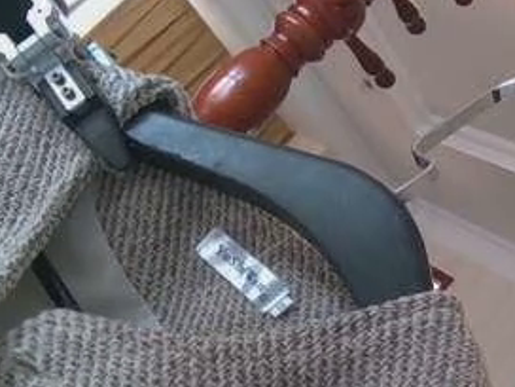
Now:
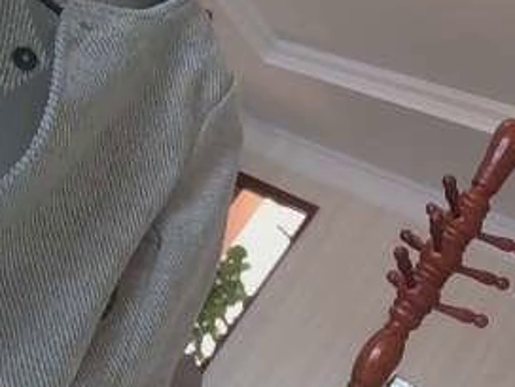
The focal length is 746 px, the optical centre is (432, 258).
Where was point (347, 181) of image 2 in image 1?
[485, 255]
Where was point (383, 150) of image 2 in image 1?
out of view
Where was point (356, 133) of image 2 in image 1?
[499, 209]
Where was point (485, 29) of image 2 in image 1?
out of view
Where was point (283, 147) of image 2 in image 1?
[425, 217]
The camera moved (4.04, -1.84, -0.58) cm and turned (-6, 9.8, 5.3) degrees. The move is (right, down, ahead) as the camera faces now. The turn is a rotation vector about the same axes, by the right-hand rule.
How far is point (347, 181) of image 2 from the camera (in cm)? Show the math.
Same point in image 1: (485, 255)
Lens distortion: small
Without the rotation = (485, 255) rotated by (6, -9.8, -5.3) degrees = (353, 177)
Shift in x = 353 - 347 = 6 px, too small to triangulate
Estimated depth ~ 504.5 cm
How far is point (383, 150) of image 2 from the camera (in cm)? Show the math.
Same point in image 1: out of view, so can't triangulate
Estimated depth ~ 452.2 cm
